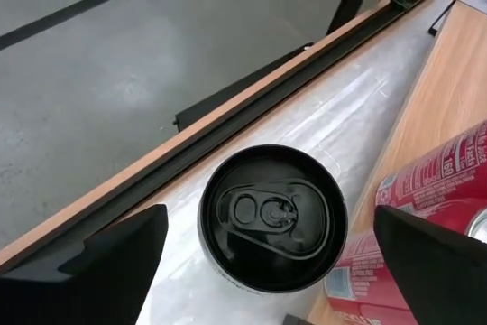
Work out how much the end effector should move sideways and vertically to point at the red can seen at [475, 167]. Right: 10.0 centimeters, up: 0.8 centimeters.
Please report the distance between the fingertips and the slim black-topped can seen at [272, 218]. Approximately 0.5 centimeters.
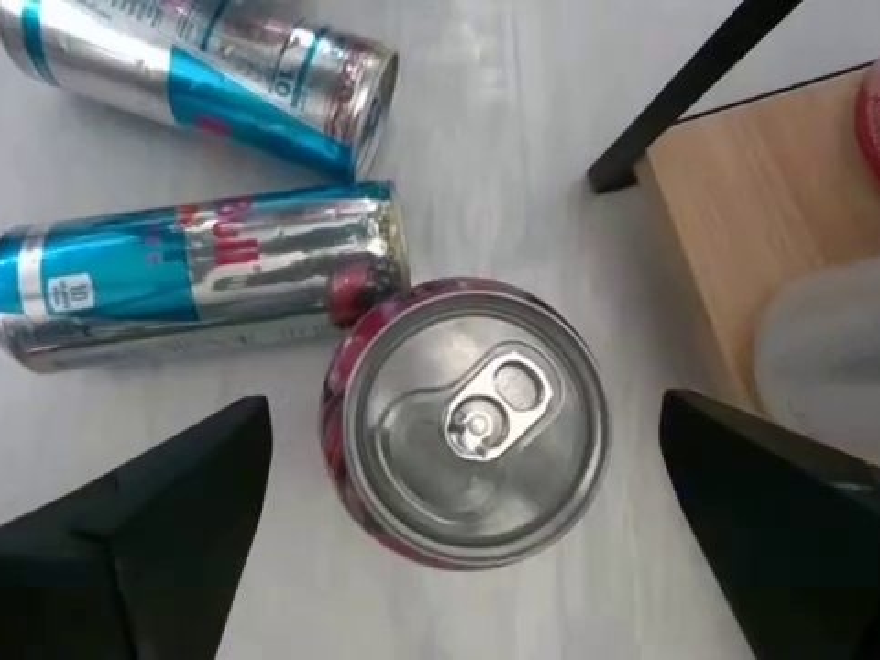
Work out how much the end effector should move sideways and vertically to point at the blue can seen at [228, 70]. Left: 7.0 centimeters, up: 6.7 centimeters.
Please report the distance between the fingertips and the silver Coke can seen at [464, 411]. Approximately 0.7 centimeters.
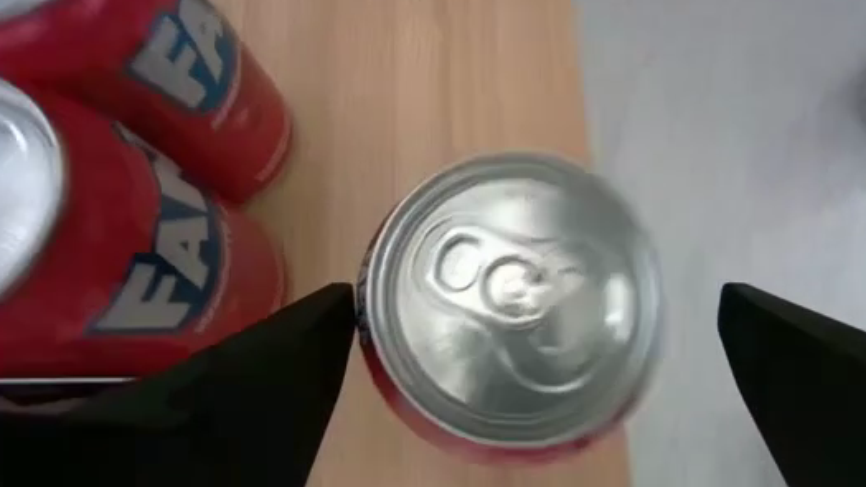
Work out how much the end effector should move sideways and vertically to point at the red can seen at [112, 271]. Left: 8.7 centimeters, up: 0.6 centimeters.
